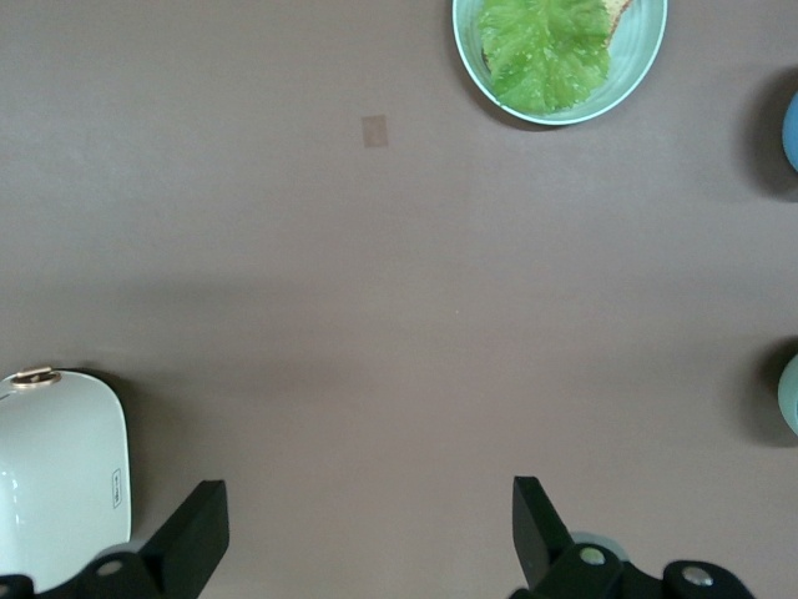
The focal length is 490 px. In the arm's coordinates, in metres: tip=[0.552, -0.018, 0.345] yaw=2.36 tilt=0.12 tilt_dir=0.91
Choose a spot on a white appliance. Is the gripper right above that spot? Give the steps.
White appliance: pixel (65, 474)
Going straight down, the gripper lands at: (388, 296)
Error right in the image ≈ -0.284 m
Error up in the image ≈ -0.131 m
Image right, in the arm's axes = (cos(yaw), sin(yaw)) = (cos(2.36), sin(2.36)) = (-0.710, 0.704)
Image up, in the arm's axes = (-sin(yaw), cos(yaw)) = (-0.704, -0.710)
Move = error right × image right + error up × image up = -0.284 × (-0.710, 0.704) + (-0.131) × (-0.704, -0.710) = (0.294, -0.107) m
Goal = tip + move = (0.552, -0.018) + (0.294, -0.107) = (0.846, -0.125) m
Length of the move = √(0.294² + (-0.107)²) = 0.313 m
Lined up (within 0.02 m)? 0.313 ≥ 0.02, so no
